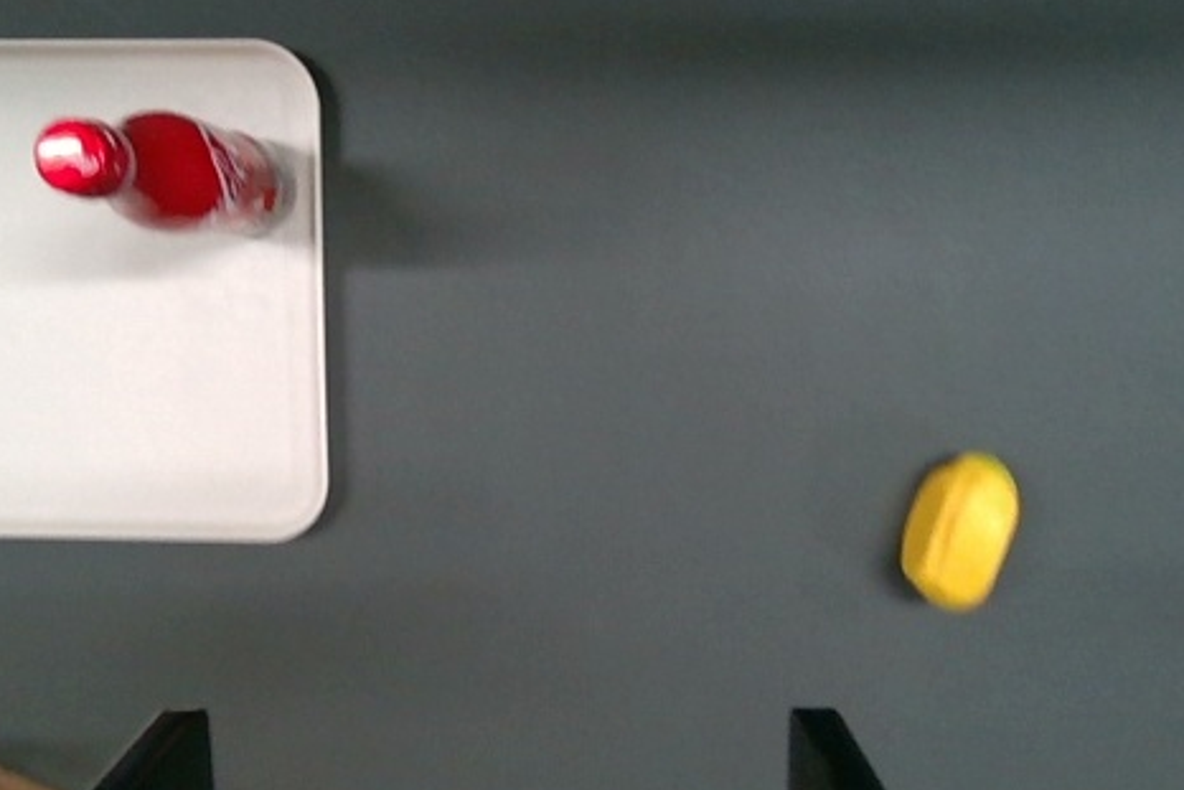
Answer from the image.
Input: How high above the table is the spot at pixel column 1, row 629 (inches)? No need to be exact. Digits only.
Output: 0
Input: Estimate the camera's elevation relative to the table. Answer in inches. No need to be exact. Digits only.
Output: 21
